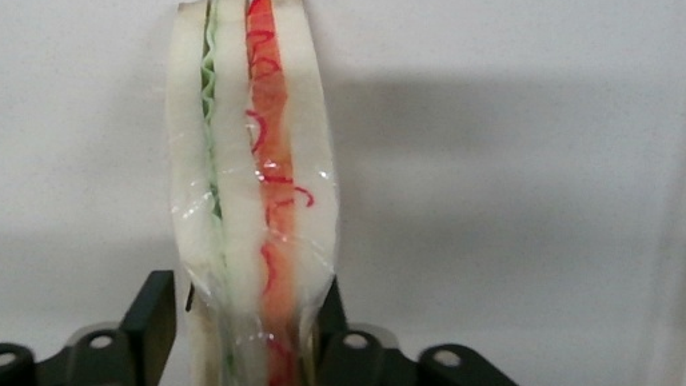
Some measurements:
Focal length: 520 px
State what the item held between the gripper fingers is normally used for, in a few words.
Eating as a snack or meal
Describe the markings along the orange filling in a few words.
Curved, squiggly red lines
How much further along its pointing direction must the tool tip go to reach the level of the spot at [521, 72], in mm? No need to be exact.
49
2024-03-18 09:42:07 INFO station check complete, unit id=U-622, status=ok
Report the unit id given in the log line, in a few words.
U-622
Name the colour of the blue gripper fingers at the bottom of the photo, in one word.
Black
